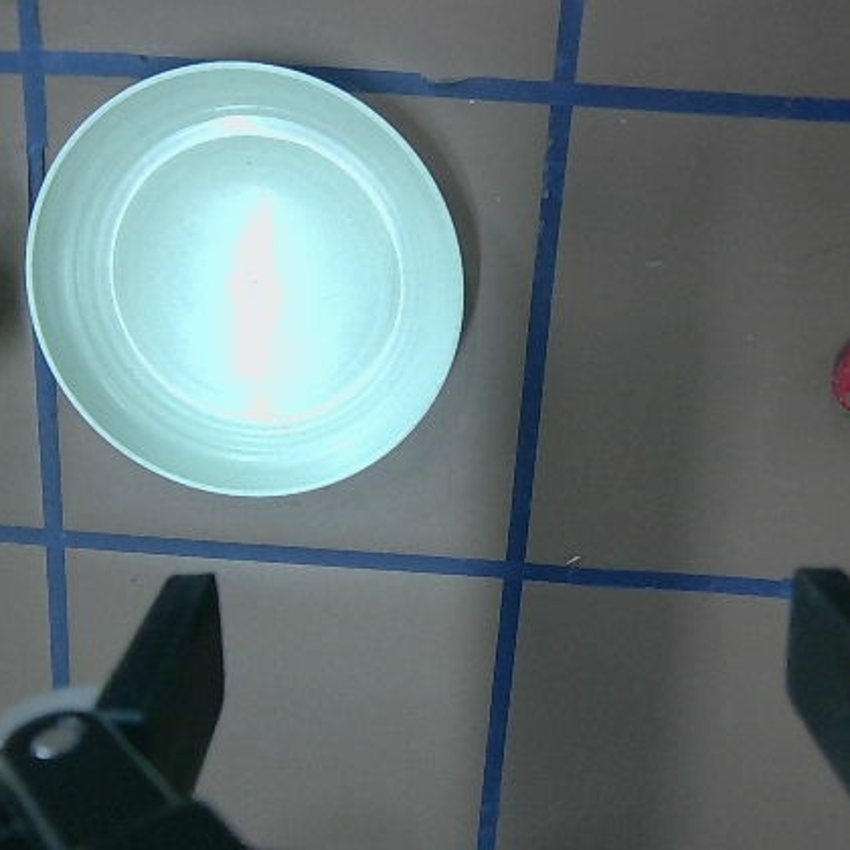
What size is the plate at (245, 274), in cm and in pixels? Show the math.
Actual span ≈ 19.7 cm
Edge pixels: (27, 279), (462, 279)
Span in the image = 462 - 27 = 435 px
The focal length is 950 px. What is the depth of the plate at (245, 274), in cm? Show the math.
Depth = focal length · actual span / span in the image = 950 · 19.7 / 435 = 43.0 cm
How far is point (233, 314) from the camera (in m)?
0.451
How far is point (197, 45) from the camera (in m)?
0.423
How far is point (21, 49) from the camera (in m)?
0.426
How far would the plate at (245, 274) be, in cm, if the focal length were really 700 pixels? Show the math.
Depth = focal length · actual span / span in the image = 700 · 19.7 / 435 = 31.7 cm
